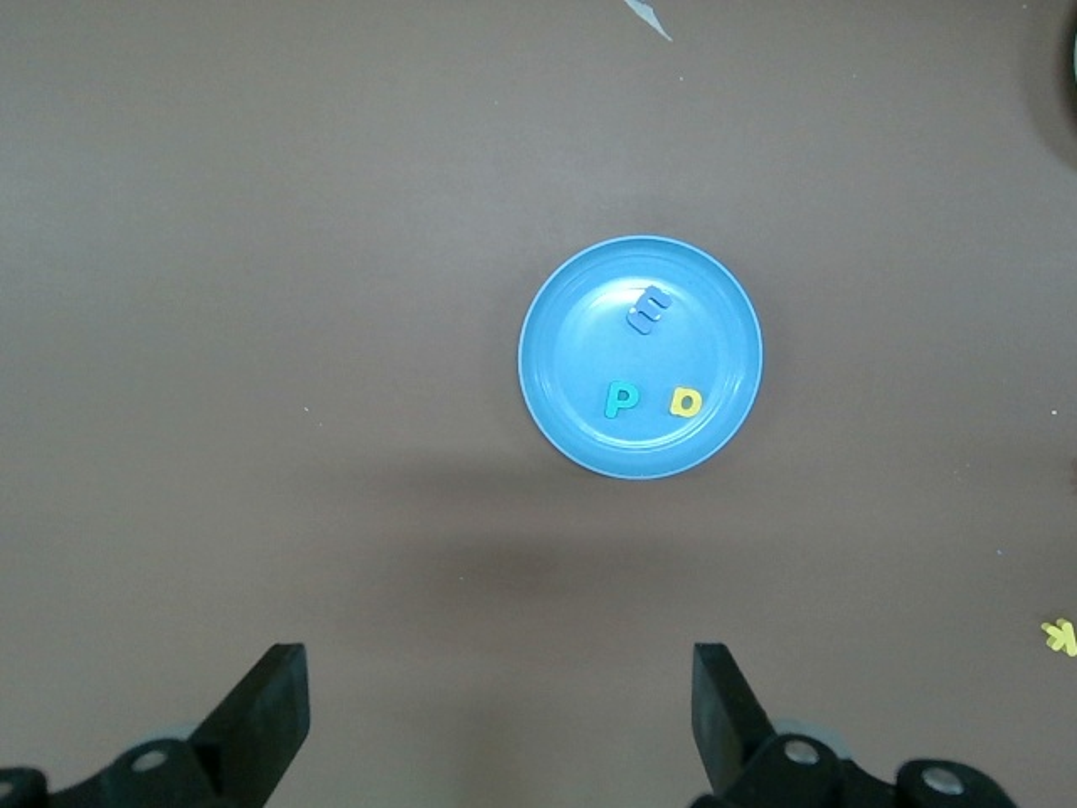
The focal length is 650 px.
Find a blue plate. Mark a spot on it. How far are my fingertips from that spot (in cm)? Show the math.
Where the fingertips would meet: at (502, 658), depth: about 16.4 cm
Blue plate: at (641, 340), depth: about 54.6 cm
Forward = object depth - fingertip depth = 54.6 - 16.4 = 38.2 cm
Right of the fingertips: about 9.2 cm
Down from the fingertips: about -12.1 cm
Distance = sqrt(forward^2 + right^2 + down^2) = sqrt(38.2^2 + 9.2^2 + (-12.1)^2) = 41.1 cm
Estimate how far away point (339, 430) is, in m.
0.568
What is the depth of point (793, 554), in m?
0.574
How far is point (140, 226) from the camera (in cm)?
54.8
